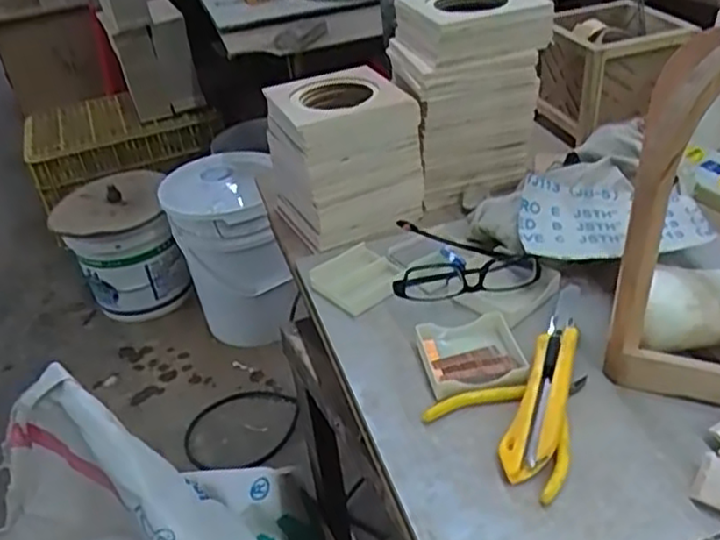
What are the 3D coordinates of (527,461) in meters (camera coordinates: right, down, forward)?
(0.113, 0.130, 0.476)

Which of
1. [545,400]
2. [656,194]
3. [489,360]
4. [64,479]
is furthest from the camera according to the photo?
[64,479]

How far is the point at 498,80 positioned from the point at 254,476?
54.7 cm

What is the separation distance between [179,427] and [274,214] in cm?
85.8

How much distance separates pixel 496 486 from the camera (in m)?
0.472

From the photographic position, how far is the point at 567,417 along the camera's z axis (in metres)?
0.508

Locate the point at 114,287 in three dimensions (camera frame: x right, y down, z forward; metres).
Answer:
(-0.612, 0.045, 1.752)

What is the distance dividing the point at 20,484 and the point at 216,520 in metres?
0.298

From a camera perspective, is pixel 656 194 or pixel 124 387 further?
pixel 124 387

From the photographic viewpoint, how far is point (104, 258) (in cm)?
172.3

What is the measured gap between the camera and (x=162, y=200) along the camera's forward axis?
5.435 feet

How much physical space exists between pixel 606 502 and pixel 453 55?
447mm

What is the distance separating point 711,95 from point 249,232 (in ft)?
3.893

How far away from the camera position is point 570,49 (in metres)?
0.845

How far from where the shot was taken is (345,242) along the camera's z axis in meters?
0.751

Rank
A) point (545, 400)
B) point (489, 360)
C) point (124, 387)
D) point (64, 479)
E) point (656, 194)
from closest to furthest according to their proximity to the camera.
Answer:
point (656, 194) → point (545, 400) → point (489, 360) → point (64, 479) → point (124, 387)

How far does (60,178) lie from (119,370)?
0.784 meters

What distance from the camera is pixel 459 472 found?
0.485 meters

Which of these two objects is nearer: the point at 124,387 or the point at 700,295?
the point at 700,295

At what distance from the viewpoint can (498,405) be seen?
52.6cm

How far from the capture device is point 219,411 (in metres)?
1.547

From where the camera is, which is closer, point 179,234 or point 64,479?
point 64,479

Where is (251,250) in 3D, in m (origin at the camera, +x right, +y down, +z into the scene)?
(-0.239, -0.043, 1.547)
